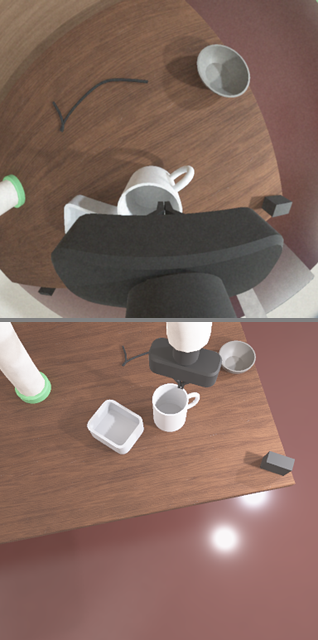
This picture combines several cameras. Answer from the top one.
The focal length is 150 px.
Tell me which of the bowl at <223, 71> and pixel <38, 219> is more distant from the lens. Pixel <38, 219>
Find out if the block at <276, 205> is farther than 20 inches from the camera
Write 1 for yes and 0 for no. 0
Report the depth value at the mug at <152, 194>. 26.2 centimeters
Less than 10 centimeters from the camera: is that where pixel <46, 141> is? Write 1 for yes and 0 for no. 0
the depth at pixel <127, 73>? 22.5 centimeters
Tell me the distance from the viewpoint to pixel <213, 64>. 21.9 centimeters
